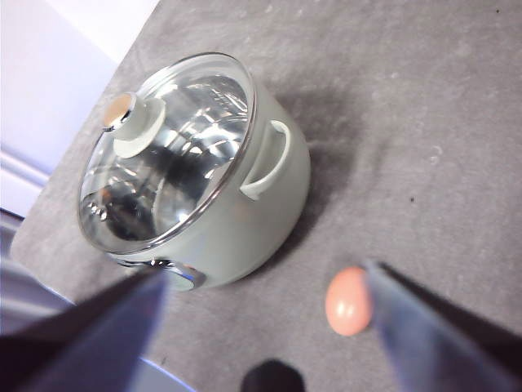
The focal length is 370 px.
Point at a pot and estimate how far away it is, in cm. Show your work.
Location: (269, 196)
Edges: (102, 128), (299, 214)
Size in pixels = √((299 - 102)² + (214 - 128)²) = 215 px
True size ≈ 21.0 cm
Depth = focal length × true size / size in pixels = 370 × 21.0 / 215 = 36.1 cm
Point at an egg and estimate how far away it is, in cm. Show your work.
Location: (350, 300)
Edges: (342, 269), (352, 335)
Size in pixels = √((352 - 342)² + (335 - 269)²) = 67 px
True size ≈ 5.5 cm
Depth = focal length × true size / size in pixels = 370 × 5.5 / 67 = 30.4 cm
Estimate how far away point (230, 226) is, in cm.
33.3
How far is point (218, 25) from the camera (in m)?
0.731
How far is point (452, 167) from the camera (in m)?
0.350
